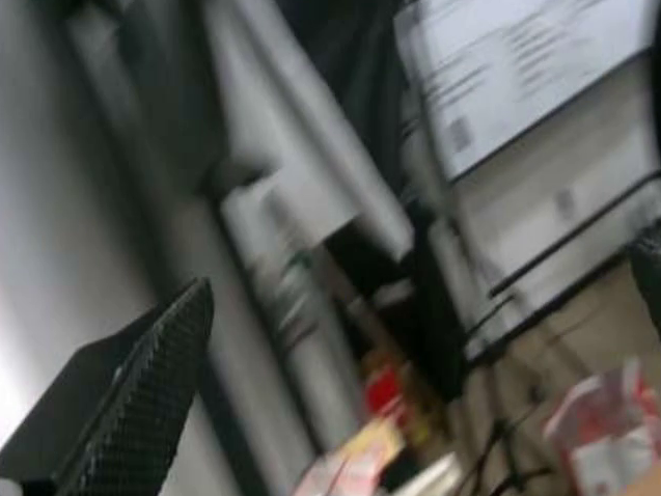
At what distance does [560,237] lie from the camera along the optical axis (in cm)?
274.0

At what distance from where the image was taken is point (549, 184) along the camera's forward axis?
2.72 meters

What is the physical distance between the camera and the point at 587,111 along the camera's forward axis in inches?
106.04

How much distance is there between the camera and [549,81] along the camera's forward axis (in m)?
2.56

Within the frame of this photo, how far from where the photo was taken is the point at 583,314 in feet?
8.19

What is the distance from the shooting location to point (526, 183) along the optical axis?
270.8 centimetres

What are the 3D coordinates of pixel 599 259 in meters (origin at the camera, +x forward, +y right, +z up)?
(2.739, 1.530, -0.052)

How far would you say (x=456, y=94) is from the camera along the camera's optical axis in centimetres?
245.8

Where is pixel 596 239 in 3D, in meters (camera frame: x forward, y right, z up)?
(2.738, 1.512, 0.037)

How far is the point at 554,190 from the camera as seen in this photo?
2724 millimetres

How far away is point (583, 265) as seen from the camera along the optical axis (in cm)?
274.0

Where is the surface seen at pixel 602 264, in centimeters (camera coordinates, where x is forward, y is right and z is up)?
(273.5, 154.6, -7.0)
